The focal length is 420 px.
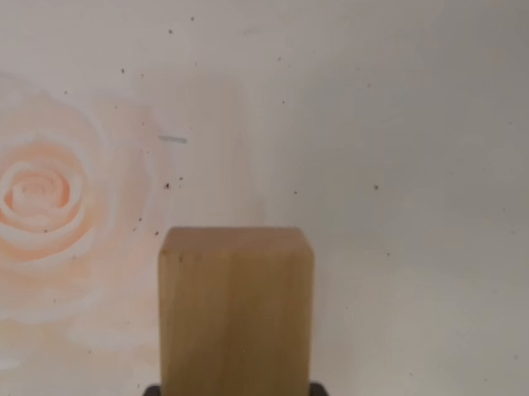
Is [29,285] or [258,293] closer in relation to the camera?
[258,293]

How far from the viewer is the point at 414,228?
0.154 m

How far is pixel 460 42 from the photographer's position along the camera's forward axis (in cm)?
14.7

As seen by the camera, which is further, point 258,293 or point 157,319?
point 157,319

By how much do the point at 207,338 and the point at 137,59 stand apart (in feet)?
0.310

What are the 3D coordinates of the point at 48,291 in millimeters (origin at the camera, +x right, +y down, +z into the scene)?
(-75, 30, 143)

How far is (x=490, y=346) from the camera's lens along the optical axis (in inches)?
6.38

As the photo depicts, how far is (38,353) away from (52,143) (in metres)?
0.068

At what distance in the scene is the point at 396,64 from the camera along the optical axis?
14.6 centimetres

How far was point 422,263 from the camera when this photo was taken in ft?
0.510

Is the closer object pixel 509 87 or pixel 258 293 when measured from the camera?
pixel 258 293

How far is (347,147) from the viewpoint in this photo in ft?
0.484

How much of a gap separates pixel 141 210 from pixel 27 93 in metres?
0.053

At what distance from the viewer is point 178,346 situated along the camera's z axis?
79 mm

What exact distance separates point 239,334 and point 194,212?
0.235 feet

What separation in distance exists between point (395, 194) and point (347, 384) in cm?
6.5

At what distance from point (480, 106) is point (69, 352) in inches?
6.44

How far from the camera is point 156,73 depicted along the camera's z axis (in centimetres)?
13.8

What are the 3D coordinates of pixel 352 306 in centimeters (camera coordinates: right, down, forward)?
(3.0, 3.5, 15.5)

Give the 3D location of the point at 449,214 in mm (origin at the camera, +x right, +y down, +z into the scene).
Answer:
(64, 5, 154)

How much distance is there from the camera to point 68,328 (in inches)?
5.72
